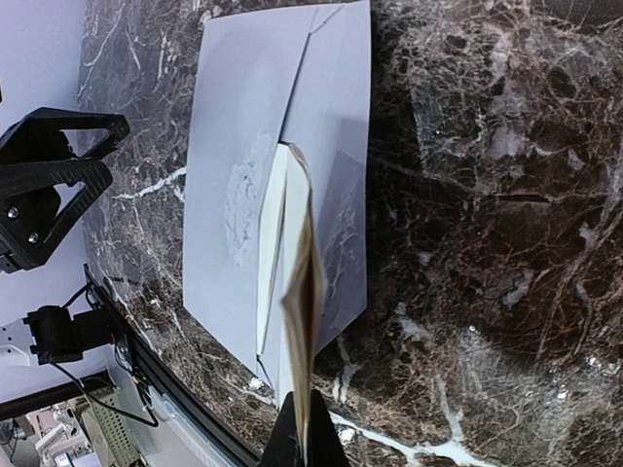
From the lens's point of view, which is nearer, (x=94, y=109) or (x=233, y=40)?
(x=233, y=40)

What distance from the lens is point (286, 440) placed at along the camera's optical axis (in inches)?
2.61

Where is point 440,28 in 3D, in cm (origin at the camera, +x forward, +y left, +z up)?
(9.8, -5.0, 7.4)

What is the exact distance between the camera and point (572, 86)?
0.07 meters

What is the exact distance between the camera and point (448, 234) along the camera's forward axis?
11.2cm

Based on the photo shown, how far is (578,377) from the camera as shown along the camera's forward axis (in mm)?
82

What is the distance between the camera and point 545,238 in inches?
3.47

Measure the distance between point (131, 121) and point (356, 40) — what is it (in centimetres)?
26.6

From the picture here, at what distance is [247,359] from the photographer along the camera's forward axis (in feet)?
0.70

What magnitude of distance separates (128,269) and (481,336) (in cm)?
38.4

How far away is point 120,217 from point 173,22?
237 millimetres

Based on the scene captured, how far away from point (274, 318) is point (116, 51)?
14.51 inches

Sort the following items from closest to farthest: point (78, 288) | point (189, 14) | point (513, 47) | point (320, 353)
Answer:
point (513, 47), point (320, 353), point (189, 14), point (78, 288)

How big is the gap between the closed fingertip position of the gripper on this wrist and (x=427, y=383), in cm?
6.3

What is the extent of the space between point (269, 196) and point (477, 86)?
0.11 m

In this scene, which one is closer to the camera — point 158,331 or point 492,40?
point 492,40

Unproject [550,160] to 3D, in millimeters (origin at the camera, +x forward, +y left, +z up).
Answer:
(83, -78, 23)

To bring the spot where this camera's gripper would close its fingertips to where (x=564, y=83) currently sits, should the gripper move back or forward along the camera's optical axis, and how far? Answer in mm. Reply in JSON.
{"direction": "back", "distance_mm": 19}

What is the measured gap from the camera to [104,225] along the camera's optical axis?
0.42 metres

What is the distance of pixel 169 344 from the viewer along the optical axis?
31.7 centimetres

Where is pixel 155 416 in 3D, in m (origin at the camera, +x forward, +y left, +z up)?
(0.434, 0.230, -0.285)

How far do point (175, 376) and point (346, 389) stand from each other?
0.810 ft

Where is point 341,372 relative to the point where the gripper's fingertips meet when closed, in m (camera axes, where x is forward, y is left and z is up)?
(0.065, -0.019, -0.018)

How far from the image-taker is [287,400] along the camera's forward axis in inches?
3.35

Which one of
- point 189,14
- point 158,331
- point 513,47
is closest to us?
point 513,47

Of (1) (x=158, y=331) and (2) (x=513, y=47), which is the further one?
(1) (x=158, y=331)

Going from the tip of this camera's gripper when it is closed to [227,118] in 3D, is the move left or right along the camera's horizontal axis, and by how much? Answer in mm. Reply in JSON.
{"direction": "left", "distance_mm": 44}
